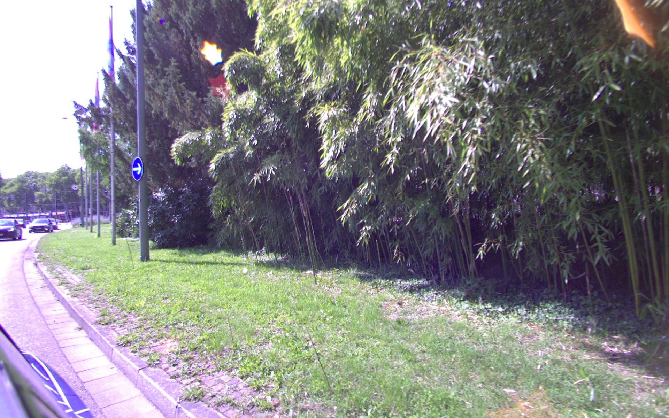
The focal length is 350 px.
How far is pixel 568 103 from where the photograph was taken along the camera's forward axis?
9.69 ft

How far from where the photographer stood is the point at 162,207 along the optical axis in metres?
13.0

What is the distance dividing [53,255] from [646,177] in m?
15.4

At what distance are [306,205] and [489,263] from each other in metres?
3.97

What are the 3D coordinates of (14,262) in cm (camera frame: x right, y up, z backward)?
(-1076, -182, -1189)

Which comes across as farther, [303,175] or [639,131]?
[303,175]

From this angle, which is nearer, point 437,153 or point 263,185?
point 437,153

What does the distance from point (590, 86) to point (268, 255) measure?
24.7ft

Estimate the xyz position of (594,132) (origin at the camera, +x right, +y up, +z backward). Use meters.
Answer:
(2.49, 0.68, -3.26)

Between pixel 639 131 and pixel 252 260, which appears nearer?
pixel 639 131

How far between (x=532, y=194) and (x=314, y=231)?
524cm

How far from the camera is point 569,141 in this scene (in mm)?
3227

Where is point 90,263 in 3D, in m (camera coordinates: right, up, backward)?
(-6.24, -1.41, -9.07)

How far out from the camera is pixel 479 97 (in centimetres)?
234

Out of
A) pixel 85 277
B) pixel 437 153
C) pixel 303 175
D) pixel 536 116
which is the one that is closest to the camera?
pixel 536 116

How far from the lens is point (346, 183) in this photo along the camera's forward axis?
6.77 metres

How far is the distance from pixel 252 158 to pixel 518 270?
5942mm

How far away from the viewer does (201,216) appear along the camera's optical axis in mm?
12882

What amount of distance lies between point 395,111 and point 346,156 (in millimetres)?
2785

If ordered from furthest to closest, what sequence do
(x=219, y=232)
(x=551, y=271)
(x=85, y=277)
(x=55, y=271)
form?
(x=219, y=232) > (x=55, y=271) > (x=85, y=277) > (x=551, y=271)

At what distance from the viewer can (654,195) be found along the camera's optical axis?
311cm

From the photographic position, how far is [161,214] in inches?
469

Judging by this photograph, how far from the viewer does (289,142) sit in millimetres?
7706
